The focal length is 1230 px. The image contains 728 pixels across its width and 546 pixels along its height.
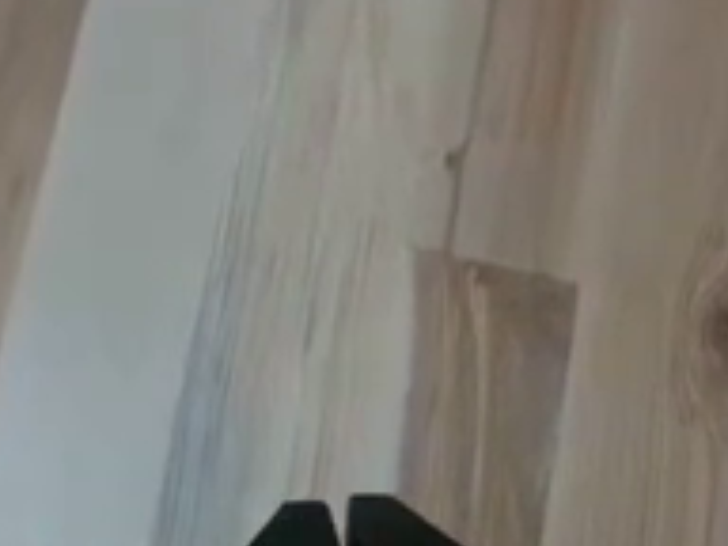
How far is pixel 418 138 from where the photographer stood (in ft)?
1.010

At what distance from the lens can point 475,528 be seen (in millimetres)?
280

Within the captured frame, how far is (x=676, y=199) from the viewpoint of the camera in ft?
1.024

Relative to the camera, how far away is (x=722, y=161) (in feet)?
1.039

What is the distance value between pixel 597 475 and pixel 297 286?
0.082 m

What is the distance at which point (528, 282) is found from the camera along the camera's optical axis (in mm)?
300

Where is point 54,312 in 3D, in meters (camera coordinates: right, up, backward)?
(-0.073, -0.009, -0.283)

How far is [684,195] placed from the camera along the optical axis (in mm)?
313

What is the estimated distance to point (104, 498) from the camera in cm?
27.1

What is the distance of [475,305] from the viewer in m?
0.297

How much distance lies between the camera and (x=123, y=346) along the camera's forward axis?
0.283 m

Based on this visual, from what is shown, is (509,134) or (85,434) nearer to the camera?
(85,434)

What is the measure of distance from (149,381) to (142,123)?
65 millimetres

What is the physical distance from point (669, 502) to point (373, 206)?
97 mm

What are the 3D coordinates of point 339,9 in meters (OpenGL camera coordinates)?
(-0.007, 0.066, -0.315)

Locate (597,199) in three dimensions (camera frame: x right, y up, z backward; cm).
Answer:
(5.6, 1.8, -31.0)

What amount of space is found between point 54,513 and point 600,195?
0.152 metres

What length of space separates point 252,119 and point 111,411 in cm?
8.0

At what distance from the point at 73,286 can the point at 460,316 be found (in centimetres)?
9.2
